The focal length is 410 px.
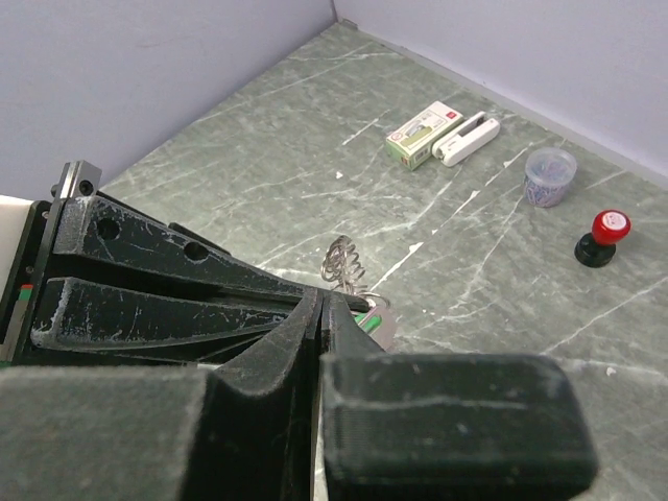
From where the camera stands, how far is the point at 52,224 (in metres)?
0.136

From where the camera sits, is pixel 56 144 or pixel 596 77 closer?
pixel 596 77

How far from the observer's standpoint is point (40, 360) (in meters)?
0.130

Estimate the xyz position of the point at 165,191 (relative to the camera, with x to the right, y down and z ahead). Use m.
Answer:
(-0.306, -0.097, 0.710)

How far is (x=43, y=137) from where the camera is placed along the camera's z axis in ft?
2.147

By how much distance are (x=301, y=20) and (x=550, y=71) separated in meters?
0.512

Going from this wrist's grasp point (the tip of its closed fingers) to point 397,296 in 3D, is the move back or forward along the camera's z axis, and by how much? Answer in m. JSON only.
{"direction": "forward", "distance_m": 0.382}

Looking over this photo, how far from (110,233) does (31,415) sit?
0.411 feet

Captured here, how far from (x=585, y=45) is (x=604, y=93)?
7.1cm

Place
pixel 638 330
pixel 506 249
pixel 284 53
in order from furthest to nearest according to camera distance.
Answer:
1. pixel 284 53
2. pixel 506 249
3. pixel 638 330

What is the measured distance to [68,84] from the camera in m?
0.633

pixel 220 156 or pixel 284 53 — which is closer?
pixel 220 156

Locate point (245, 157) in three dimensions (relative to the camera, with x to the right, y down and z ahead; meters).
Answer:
(-0.167, -0.158, 0.714)

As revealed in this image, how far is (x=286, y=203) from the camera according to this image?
0.645 meters

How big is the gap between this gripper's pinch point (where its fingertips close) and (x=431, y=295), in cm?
39.4

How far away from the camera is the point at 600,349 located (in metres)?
0.454

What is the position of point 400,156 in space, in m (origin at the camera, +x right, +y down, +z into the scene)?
(0.089, -0.139, 0.622)

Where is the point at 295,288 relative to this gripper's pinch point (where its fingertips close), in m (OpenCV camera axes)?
(-0.017, 0.001, 0.027)

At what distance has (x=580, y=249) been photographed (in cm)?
50.1

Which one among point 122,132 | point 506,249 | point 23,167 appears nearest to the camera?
point 506,249

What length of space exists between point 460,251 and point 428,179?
131mm

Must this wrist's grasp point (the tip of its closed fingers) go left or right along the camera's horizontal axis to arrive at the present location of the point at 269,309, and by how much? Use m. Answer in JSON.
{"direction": "left", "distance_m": 0.027}

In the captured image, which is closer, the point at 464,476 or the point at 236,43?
the point at 464,476

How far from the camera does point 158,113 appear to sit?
2.490ft

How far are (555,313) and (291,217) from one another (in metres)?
0.381

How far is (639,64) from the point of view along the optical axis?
1.615 feet

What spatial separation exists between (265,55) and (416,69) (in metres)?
0.316
